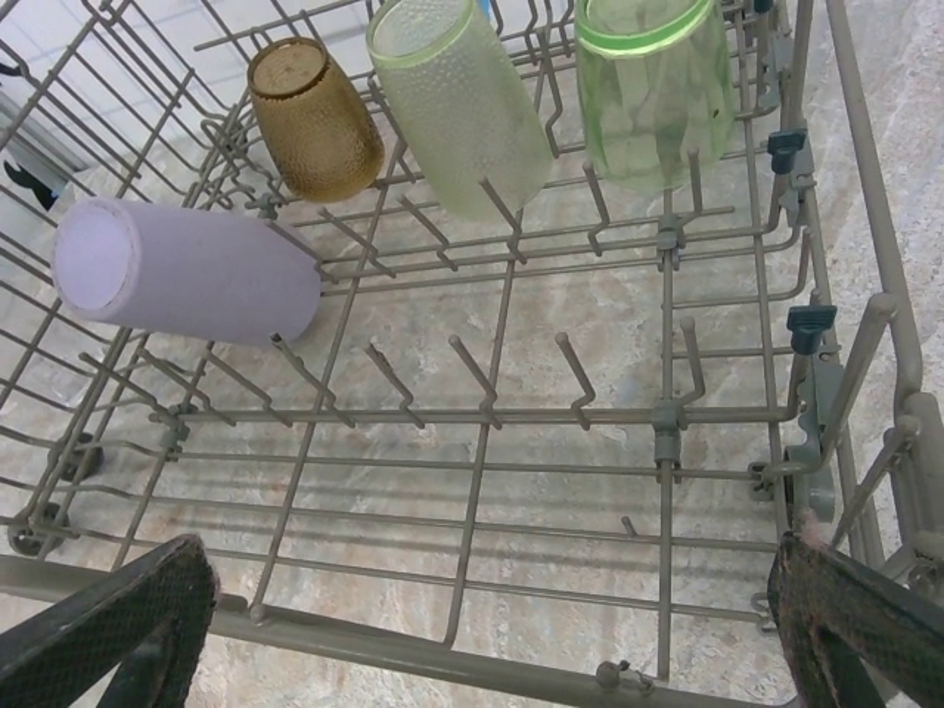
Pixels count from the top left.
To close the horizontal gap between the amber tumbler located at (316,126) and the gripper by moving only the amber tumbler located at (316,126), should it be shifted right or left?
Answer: Right
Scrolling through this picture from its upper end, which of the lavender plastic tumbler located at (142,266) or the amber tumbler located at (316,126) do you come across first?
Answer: The amber tumbler
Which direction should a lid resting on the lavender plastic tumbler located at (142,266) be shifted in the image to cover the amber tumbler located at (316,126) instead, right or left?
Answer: Right
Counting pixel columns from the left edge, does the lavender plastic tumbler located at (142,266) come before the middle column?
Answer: Yes
